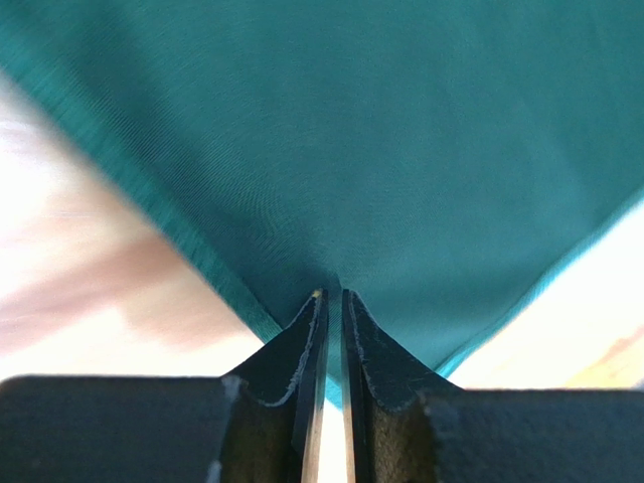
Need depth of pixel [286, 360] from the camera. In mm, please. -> Estimated at 86 mm.
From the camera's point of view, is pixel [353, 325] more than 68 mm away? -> Yes
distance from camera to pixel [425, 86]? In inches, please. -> I'd estimate 5.2 in.
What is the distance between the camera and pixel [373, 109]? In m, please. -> I'd say 0.129 m.
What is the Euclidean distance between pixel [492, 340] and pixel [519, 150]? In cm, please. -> roughly 9.5 cm
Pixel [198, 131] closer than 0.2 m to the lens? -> Yes
